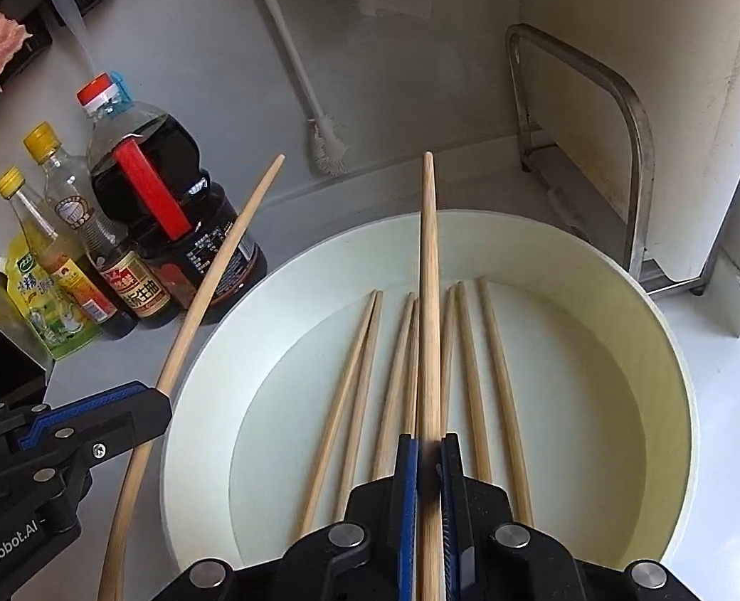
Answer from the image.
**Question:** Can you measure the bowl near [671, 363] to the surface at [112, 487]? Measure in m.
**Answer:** About 0.446m

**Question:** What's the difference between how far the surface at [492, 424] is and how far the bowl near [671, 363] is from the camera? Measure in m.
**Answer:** About 0.064m

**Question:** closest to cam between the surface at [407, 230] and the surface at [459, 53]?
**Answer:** The surface at [407, 230]

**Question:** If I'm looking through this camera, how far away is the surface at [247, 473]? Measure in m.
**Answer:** About 0.270m

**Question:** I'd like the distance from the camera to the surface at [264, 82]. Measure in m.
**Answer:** About 0.367m

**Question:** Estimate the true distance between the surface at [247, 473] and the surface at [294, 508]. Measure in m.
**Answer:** About 0.046m

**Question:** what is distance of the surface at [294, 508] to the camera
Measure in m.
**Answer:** About 0.243m

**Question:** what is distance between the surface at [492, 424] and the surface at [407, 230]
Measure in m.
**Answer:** About 0.143m

